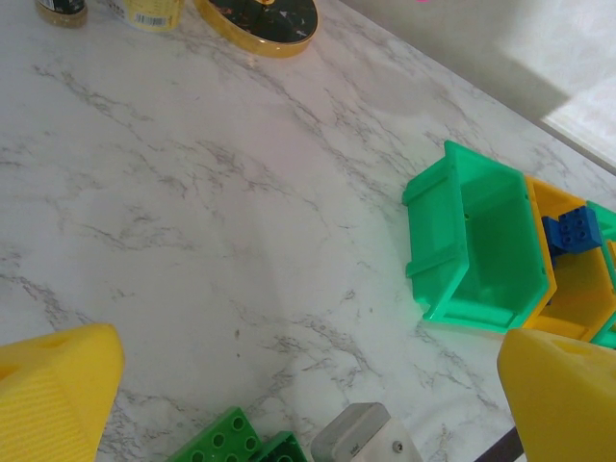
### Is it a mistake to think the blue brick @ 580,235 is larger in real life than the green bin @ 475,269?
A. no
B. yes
B

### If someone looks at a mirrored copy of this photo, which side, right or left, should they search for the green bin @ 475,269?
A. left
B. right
A

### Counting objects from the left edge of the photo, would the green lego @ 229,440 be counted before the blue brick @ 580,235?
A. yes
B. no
A

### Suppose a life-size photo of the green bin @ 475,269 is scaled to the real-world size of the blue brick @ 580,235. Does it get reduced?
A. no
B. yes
B

